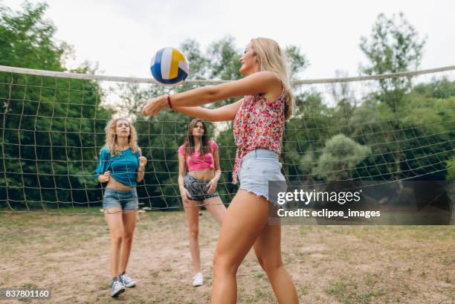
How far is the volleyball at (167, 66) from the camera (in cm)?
230.9
